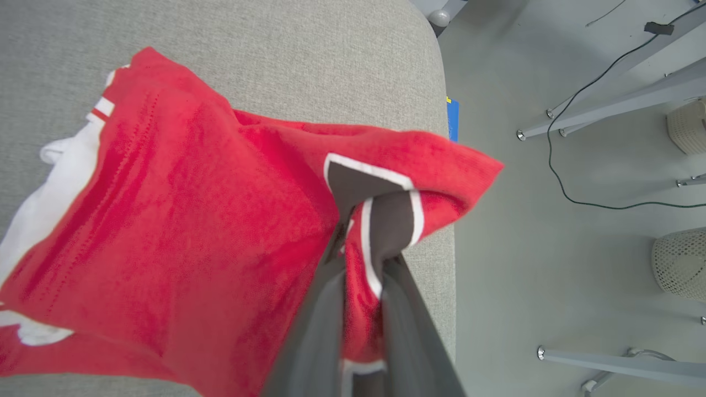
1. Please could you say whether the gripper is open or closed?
Closed on the fabric
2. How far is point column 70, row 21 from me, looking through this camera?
The camera is 165 millimeters from point column 70, row 21.
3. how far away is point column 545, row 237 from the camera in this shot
The depth is 1143 millimeters.
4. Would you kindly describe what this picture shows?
A gripper is over a red, white and dark grey piece of fabric on a grey surface, with a grey floor, table legs and a cable visible to the right.
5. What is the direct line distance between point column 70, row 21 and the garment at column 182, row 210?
Approximately 154 millimeters.
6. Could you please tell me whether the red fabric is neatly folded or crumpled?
Crumpled
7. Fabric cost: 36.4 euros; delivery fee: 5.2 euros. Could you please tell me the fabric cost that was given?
The fabric cost is 36.4 euros.
